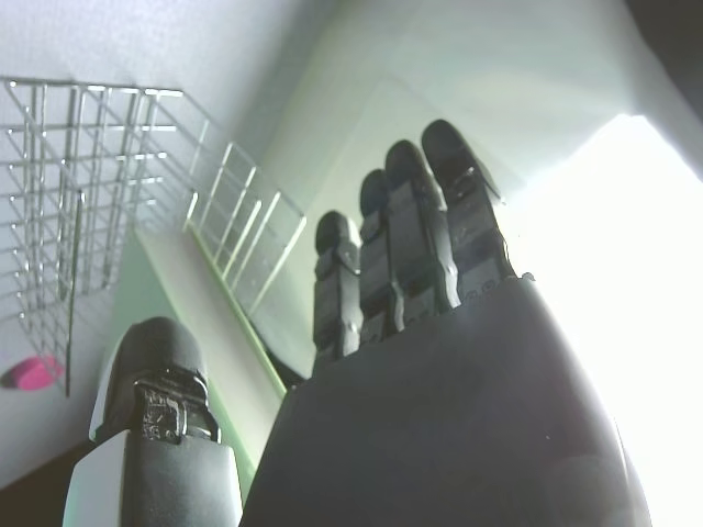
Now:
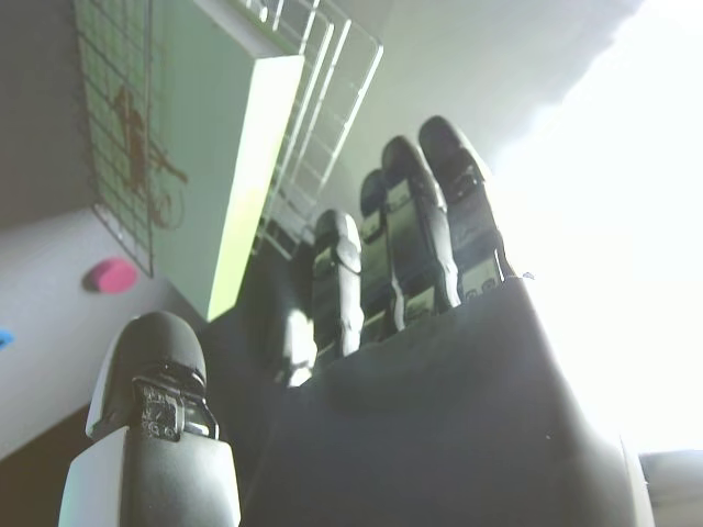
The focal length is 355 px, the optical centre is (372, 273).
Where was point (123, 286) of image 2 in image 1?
[43, 384]
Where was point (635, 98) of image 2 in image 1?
[535, 250]
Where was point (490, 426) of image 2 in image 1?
on the gripper
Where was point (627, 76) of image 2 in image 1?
[528, 233]
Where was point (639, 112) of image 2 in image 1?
[539, 262]
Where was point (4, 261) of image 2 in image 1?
out of view
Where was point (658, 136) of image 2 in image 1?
[556, 283]
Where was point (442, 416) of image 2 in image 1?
on the gripper
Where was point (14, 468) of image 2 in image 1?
out of view
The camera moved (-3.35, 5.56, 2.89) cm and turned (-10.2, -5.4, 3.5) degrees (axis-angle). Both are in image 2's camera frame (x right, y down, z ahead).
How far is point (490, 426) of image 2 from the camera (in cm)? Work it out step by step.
Same point in image 1: it moves with the camera, so can't triangulate
Depth ~ 5.8 cm
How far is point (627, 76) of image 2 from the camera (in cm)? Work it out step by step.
Same point in image 1: (528, 233)
Lens distortion: small
Corrected for the turn = (528, 233) rotated by (10.2, 5.4, -3.5) degrees = (572, 152)
Shift in y = 152 - 76 = 76 px
Pixels from centre = 152 - 273 = -121 px
Depth = (focal length * move down - pixels from centre * move ahead) / shift = (355 * 5.56 - (-121) * 2.89) / 76 = (1973.8 - (-349.69)) / 76 = 2323.49 / 76 = 30.6 cm
